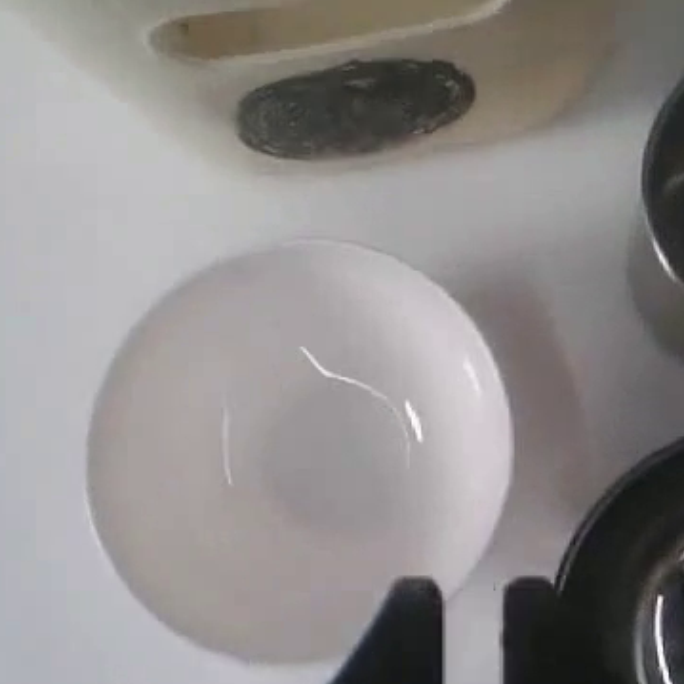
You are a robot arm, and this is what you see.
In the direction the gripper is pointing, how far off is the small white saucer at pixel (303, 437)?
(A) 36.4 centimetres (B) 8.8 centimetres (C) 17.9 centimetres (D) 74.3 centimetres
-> (C)
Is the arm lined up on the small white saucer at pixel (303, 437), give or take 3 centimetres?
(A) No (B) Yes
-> (A)
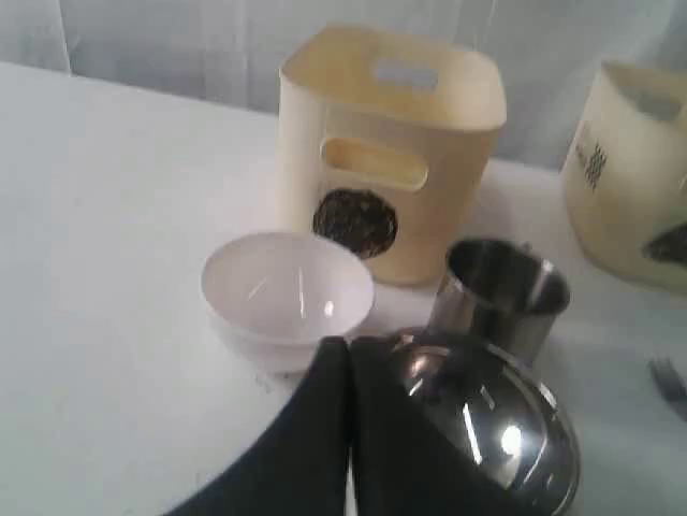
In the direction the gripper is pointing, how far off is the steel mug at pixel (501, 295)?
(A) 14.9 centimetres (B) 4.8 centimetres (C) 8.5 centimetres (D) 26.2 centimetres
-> (D)
